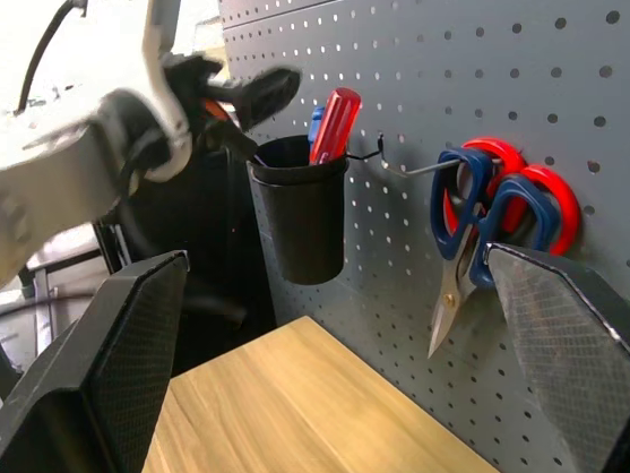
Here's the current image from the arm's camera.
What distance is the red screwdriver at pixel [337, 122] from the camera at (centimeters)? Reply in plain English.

I'd estimate 32.5 cm.

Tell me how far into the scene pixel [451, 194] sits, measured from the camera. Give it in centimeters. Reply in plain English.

It's roughly 30.0 cm from the lens.

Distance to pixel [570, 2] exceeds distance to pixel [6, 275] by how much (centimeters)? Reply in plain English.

By about 3.0 cm.

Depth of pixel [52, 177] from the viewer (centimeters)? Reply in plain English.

Maybe 19.5 cm.

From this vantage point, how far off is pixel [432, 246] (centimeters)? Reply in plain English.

The camera is 36.5 cm from pixel [432, 246].

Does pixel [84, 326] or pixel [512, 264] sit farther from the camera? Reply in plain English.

Looks like pixel [512, 264].

